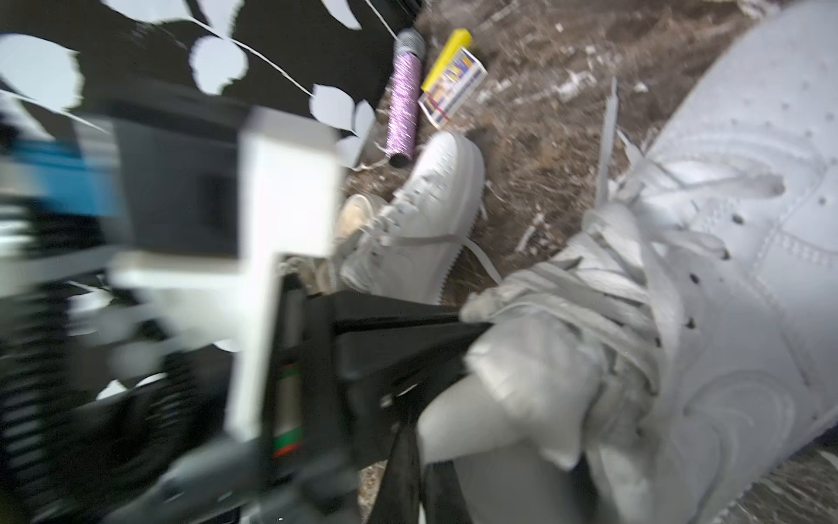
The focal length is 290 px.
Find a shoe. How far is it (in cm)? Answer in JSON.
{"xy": [400, 263], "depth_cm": 25.5}
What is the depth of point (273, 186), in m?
0.064
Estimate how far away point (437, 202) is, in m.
0.284
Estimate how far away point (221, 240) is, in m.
0.067
